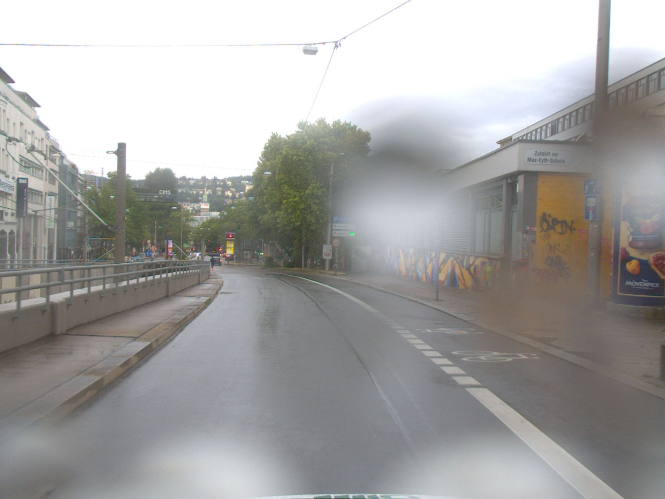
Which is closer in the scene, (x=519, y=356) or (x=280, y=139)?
(x=519, y=356)

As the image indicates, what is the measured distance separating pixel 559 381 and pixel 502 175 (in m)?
14.7

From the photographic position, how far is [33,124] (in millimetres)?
77773

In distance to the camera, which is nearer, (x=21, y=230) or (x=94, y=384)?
(x=94, y=384)

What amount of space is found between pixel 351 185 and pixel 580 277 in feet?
123

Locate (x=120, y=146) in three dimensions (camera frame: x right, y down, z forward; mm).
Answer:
(-4977, -2313, 15769)

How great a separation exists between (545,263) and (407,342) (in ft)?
34.4

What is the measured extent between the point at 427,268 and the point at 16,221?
5081cm

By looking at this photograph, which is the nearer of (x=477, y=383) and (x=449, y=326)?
(x=477, y=383)

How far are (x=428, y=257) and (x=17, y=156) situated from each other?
5140 cm

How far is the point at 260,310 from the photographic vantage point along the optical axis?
58.5ft

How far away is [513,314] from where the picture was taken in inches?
657

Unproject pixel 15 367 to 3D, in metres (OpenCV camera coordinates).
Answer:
(-3.85, 1.37, 8.16)

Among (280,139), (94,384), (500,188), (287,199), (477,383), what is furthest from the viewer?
(280,139)

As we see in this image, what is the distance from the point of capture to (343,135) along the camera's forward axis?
59854mm

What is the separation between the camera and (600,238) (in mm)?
20353

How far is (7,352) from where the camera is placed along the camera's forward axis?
28.0ft

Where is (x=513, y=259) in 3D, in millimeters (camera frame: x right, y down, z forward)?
(5648, 306, 20903)

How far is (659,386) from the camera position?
7.62 metres

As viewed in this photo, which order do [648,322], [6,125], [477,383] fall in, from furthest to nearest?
[6,125] > [648,322] > [477,383]

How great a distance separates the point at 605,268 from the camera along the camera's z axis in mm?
20313

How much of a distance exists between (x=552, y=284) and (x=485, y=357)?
11.4 meters

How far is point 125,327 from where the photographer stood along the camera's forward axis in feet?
39.1
